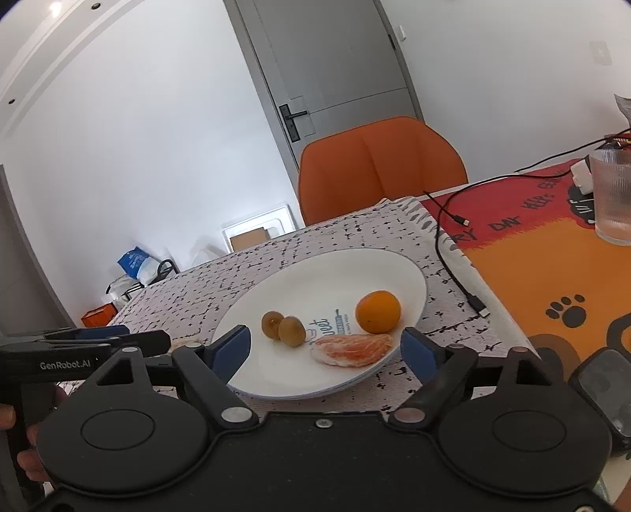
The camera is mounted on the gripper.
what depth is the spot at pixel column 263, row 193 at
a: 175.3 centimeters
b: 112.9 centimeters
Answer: a
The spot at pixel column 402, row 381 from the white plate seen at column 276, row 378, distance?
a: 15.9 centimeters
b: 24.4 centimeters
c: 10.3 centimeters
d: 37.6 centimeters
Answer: c
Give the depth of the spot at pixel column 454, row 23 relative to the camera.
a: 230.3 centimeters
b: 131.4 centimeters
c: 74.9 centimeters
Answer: c
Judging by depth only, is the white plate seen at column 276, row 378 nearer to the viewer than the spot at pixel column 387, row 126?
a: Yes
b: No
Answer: a
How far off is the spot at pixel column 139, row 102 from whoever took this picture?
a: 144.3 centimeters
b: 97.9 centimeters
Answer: a
